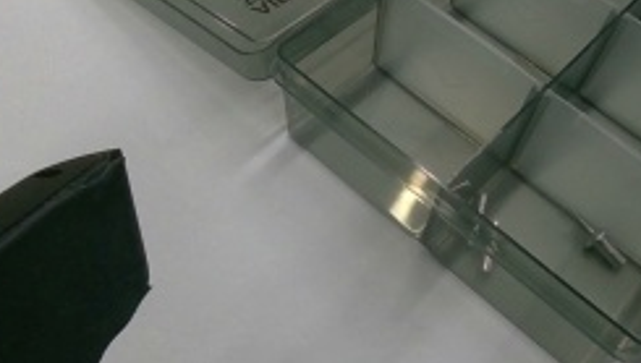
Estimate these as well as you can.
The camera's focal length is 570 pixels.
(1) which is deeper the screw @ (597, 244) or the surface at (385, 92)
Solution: The surface at (385, 92).
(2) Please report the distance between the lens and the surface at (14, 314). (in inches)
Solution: 2.6in.
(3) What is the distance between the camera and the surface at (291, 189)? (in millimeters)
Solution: 194mm.
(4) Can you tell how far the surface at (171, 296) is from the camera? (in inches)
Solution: 6.9in.
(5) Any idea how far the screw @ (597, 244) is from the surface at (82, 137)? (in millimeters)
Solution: 177mm.
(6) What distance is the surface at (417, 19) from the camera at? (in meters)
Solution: 0.188m.
